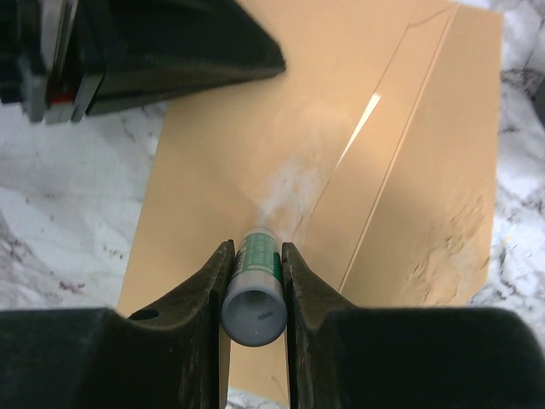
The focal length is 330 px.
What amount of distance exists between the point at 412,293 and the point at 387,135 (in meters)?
0.083

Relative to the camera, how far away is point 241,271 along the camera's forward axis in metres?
0.113

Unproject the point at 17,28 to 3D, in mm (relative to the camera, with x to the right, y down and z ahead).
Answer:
(-56, -39, 72)

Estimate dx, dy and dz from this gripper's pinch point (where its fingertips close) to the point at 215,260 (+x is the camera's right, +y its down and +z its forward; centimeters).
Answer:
(-1.6, 0.0, -2.8)

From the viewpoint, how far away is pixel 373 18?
146 mm

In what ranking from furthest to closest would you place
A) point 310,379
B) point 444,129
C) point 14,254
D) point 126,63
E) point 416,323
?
1. point 14,254
2. point 444,129
3. point 126,63
4. point 310,379
5. point 416,323

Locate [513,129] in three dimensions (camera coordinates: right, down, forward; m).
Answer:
(0.112, -0.036, 0.155)

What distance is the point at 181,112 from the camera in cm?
15.9

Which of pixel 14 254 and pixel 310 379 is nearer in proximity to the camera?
pixel 310 379

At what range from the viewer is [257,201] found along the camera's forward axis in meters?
0.166

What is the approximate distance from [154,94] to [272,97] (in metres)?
0.055

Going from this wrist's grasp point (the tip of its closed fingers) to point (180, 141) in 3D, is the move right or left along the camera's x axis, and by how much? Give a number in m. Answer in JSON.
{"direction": "left", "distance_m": 0.040}

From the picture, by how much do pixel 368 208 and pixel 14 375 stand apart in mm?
153

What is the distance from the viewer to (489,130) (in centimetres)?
15.5

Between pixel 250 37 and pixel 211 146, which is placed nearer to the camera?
pixel 250 37

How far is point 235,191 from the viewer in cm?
16.5

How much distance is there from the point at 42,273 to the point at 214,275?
0.137 metres

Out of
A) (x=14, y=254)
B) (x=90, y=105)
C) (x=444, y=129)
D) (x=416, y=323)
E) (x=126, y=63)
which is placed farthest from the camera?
(x=14, y=254)

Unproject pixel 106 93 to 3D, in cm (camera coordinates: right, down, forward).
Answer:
(-5.2, -3.5, 10.2)

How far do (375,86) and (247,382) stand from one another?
0.172 m

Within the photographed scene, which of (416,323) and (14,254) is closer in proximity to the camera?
(416,323)

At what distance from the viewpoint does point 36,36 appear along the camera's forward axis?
7.3cm

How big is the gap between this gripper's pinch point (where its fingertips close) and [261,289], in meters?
0.049

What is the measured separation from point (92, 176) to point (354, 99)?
0.136m

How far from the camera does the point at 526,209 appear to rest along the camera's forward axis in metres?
0.163

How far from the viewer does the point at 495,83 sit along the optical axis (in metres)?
0.151

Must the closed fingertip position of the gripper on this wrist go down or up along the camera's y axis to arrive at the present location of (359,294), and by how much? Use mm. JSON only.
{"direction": "down", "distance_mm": 27}
